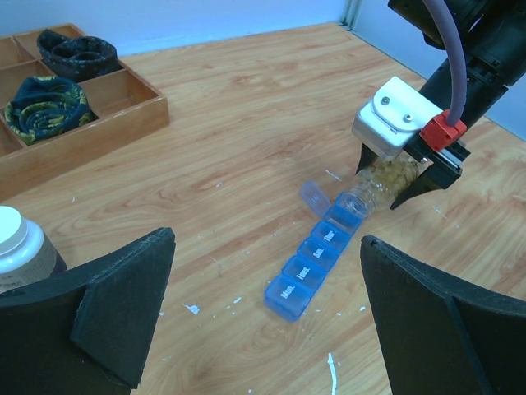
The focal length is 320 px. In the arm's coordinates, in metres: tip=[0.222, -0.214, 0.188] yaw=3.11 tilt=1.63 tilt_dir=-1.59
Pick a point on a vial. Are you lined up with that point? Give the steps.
Vial: at (382, 183)
Going straight down, the gripper lands at: (242, 359)
Gap right in the picture ≈ 0.132 m
Gap up in the picture ≈ 0.161 m
Picture right, in the arm's axes = (cos(yaw), sin(yaw)) = (cos(3.11), sin(3.11)) = (-1.000, 0.032)
Picture up, in the arm's axes = (-sin(yaw), cos(yaw)) = (-0.032, -1.000)
Move = gap right × picture right + gap up × picture up = 0.132 × (-1.000, 0.032) + 0.161 × (-0.032, -1.000) = (-0.137, -0.157) m
Target = tip + move = (0.222, -0.214) + (-0.137, -0.157) = (0.085, -0.371) m
Length of the move = √((-0.137)² + (-0.157)²) = 0.208 m
Lined up (within 0.02 m)? 0.208 ≥ 0.02, so no
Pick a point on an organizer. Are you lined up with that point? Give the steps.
Organizer: at (316, 259)
Going straight down, the gripper lands at: (242, 359)
Gap right in the picture ≈ 0.066 m
Gap up in the picture ≈ 0.091 m
Picture right, in the arm's axes = (cos(yaw), sin(yaw)) = (cos(3.11), sin(3.11)) = (-1.000, 0.032)
Picture up, in the arm's axes = (-sin(yaw), cos(yaw)) = (-0.032, -1.000)
Move = gap right × picture right + gap up × picture up = 0.066 × (-1.000, 0.032) + 0.091 × (-0.032, -1.000) = (-0.069, -0.089) m
Target = tip + move = (0.222, -0.214) + (-0.069, -0.089) = (0.153, -0.303) m
Length of the move = √((-0.069)² + (-0.089)²) = 0.113 m
Lined up (within 0.02 m)? 0.113 ≥ 0.02, so no
